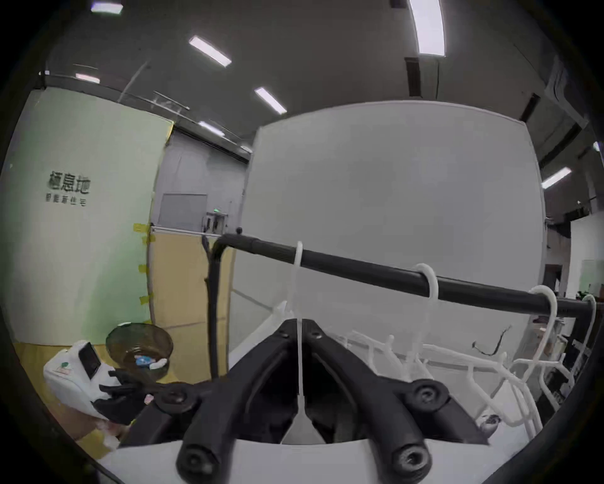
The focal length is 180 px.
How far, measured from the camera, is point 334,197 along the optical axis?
557 millimetres

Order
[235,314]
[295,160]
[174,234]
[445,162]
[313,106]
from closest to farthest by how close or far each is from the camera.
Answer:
[445,162]
[295,160]
[235,314]
[174,234]
[313,106]

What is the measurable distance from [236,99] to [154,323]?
575.2cm

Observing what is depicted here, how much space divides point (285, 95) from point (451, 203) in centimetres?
530.8

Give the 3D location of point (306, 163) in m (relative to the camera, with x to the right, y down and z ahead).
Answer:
(0.016, -0.292, 0.624)

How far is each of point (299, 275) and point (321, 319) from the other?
16.6 cm

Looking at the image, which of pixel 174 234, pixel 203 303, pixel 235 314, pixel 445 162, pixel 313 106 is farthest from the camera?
pixel 313 106

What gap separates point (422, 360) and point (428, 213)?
418 mm

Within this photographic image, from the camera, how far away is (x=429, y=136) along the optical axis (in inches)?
15.57

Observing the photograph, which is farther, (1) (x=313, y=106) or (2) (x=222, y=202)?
(2) (x=222, y=202)

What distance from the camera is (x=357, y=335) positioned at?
47.6 centimetres

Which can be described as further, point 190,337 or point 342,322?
point 190,337

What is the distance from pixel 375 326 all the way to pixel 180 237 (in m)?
1.175

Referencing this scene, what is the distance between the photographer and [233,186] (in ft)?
19.948

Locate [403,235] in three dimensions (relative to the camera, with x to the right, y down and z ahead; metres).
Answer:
(0.276, -0.019, 0.437)

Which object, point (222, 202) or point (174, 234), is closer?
point (174, 234)

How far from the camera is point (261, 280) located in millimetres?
692

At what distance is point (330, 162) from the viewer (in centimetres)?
57.4

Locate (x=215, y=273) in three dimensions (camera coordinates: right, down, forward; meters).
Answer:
(-0.174, 0.063, 0.329)

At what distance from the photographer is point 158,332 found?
686mm

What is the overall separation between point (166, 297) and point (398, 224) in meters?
1.278

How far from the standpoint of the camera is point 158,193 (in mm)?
3946

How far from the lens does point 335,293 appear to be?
1.734 ft
